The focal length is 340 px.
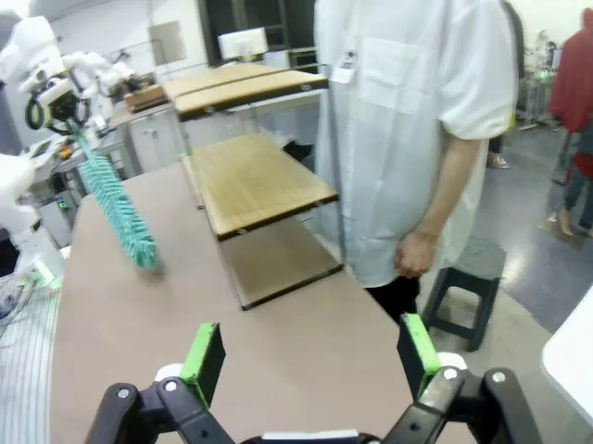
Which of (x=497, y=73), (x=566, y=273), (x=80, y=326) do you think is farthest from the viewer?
(x=566, y=273)

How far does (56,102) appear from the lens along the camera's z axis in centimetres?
57.8

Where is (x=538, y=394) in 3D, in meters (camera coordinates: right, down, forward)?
(0.989, 0.672, 0.988)

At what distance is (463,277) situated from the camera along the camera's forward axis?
45.78 inches

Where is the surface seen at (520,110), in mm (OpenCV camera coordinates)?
(2909, -1568, 3469)

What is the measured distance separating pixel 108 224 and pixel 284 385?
721mm

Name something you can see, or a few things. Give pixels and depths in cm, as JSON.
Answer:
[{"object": "desk", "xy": [278, 352], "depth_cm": 48.2}]

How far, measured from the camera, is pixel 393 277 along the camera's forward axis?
73.7 centimetres

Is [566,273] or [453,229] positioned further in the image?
[566,273]

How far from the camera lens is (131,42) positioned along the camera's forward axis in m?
5.005

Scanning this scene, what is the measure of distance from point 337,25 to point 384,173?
0.339 metres

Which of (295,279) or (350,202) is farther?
(350,202)

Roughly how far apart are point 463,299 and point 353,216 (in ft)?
3.521

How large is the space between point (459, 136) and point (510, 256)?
59.69 inches

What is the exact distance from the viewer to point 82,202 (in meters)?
1.023

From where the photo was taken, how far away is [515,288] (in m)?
1.470

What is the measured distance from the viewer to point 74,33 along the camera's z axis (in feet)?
14.122

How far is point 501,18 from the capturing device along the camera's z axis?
40.2cm
